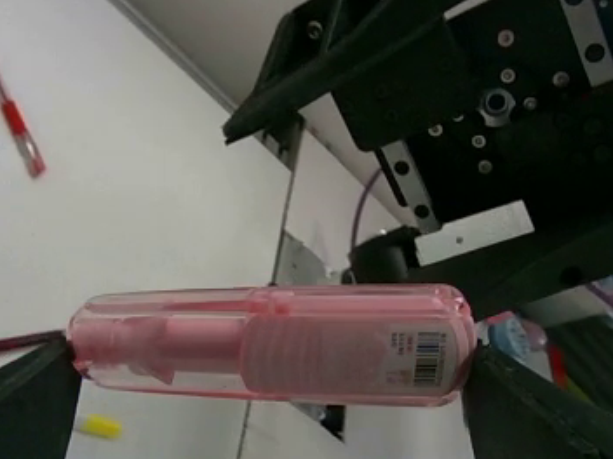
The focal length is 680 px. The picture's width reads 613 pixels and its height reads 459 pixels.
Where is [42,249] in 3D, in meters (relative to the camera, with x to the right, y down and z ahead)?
(-0.201, 0.015, 0.517)

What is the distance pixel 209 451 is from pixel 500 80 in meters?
0.407

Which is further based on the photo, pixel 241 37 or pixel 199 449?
pixel 241 37

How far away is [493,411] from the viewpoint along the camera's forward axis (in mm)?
125

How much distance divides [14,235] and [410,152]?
345 mm

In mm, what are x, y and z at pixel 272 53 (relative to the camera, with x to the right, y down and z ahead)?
(-12, -61, 240)

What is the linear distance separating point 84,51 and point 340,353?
59.9 cm

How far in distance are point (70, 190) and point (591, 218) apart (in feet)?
1.448

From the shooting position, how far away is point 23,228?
0.512 metres

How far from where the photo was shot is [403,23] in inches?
8.32

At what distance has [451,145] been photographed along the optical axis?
0.274m

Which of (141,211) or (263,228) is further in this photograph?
(263,228)

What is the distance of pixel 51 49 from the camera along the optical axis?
625 mm

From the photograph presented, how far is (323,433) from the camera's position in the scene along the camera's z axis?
26.18 inches

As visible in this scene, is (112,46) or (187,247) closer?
(187,247)

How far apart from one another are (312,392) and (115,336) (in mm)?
42

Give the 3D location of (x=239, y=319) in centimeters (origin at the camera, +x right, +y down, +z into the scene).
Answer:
(-1.4, 1.8, 13.7)

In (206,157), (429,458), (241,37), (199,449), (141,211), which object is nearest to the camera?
(199,449)

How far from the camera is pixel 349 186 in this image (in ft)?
3.095

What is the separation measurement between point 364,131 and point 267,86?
2.53 inches

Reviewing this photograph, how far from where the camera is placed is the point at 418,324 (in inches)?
5.34

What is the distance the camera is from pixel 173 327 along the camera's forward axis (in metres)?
0.136

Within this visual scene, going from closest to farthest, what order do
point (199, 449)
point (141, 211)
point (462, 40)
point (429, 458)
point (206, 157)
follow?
point (462, 40), point (199, 449), point (141, 211), point (206, 157), point (429, 458)
